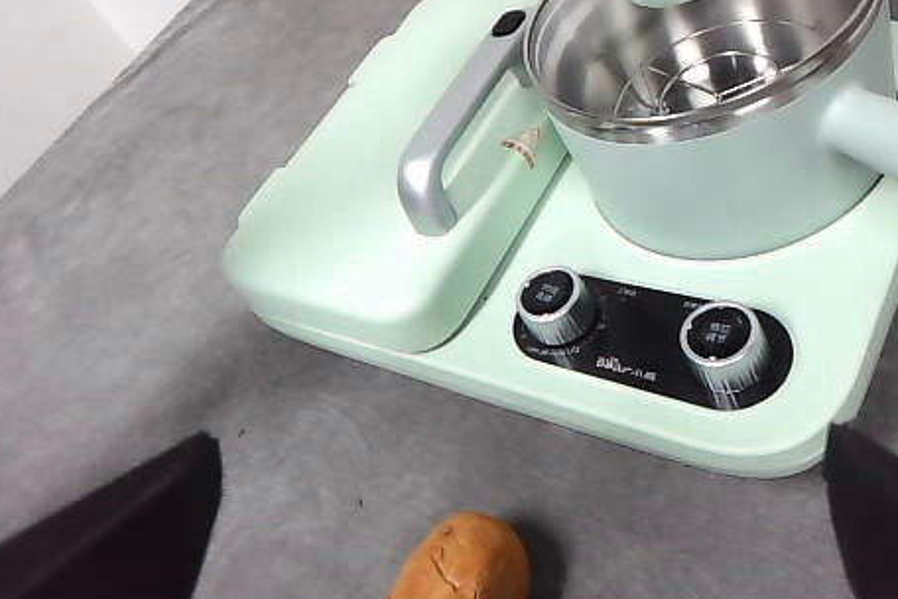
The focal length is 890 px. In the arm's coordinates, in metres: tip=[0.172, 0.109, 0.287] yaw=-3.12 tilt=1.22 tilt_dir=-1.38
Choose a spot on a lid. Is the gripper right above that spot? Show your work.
Lid: at (692, 22)
Spot straight below the gripper: below the image
Offset right in the image ≈ 0.029 m
Offset up in the image ≈ 0.270 m
Image right, in the arm's axes = (cos(yaw), sin(yaw)) = (cos(-3.12), sin(-3.12)) = (-1.000, -0.022)
Image up, in the arm's axes = (-sin(yaw), cos(yaw)) = (0.022, -1.000)
Move = offset right × image right + offset up × image up = 0.029 × (-1.000, -0.022) + 0.270 × (0.022, -1.000) = (-0.023, -0.271) m
Goal = tip + move = (0.172, 0.109) + (-0.023, -0.271) = (0.149, -0.162) m
Distance to move = √((-0.023)² + (-0.271)²) = 0.272 m
Lined up (within 0.02 m)? 0.272 ≥ 0.02, so no
